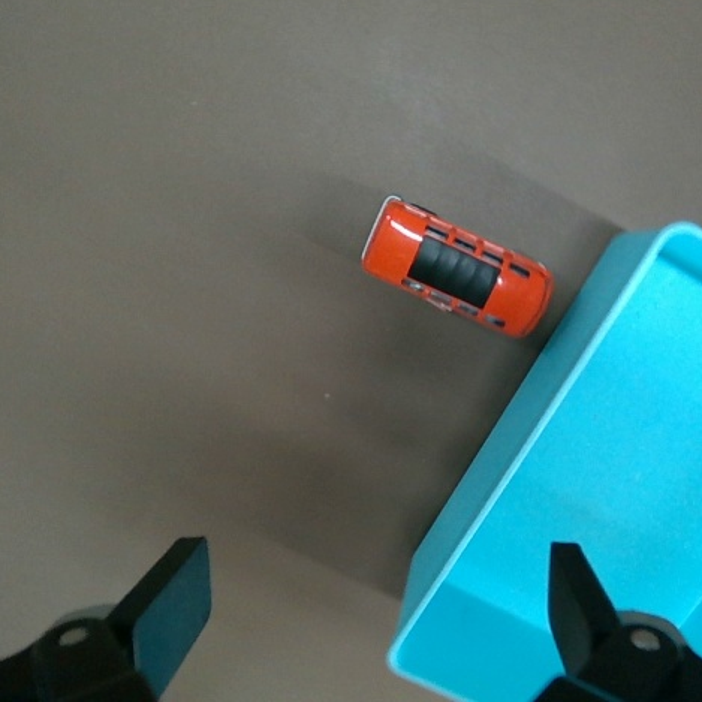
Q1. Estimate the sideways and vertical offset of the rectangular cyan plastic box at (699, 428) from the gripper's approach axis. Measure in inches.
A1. right 8.4 in / down 1.2 in

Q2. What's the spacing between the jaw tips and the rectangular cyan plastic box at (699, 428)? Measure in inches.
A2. 12.9 in

